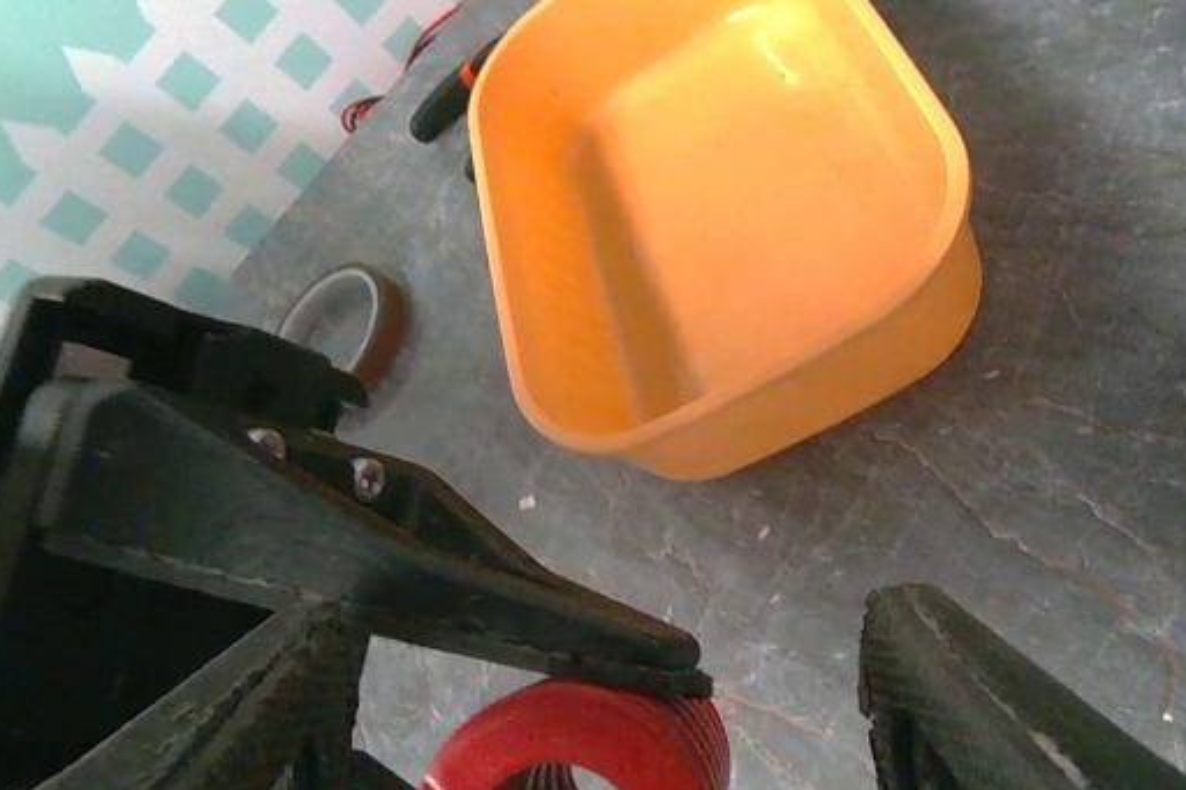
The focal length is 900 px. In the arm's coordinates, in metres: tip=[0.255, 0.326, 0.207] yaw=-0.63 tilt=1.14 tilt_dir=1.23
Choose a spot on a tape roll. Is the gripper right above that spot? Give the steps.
Tape roll: at (348, 316)
Going straight down, the gripper lands at: (593, 644)
Gap right in the image ≈ -0.276 m
Gap up in the image ≈ 0.256 m
Image right, in the arm's axes = (cos(yaw), sin(yaw)) = (cos(-0.63), sin(-0.63)) = (0.808, -0.589)
Image up, in the arm's axes = (-sin(yaw), cos(yaw)) = (0.589, 0.808)
Move = gap right × image right + gap up × image up = -0.276 × (0.808, -0.589) + 0.256 × (0.589, 0.808) = (-0.072, 0.369) m
Target = tip + move = (0.255, 0.326) + (-0.072, 0.369) = (0.183, 0.695) m
Distance to move = √((-0.072)² + 0.369²) = 0.376 m
Lined up (within 0.02 m)? 0.376 ≥ 0.02, so no
